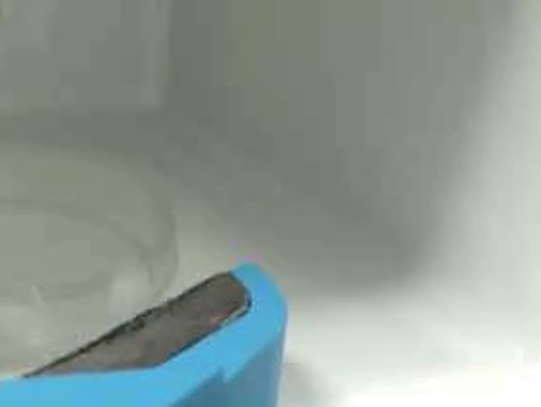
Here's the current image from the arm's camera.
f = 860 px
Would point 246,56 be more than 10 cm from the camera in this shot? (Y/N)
Y.
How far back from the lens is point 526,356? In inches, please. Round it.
About 8 in.
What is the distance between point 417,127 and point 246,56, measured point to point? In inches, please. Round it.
About 4 in.
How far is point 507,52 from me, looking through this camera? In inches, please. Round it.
About 8 in.
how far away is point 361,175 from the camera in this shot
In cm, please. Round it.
About 27 cm.
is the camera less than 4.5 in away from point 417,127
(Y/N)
N.
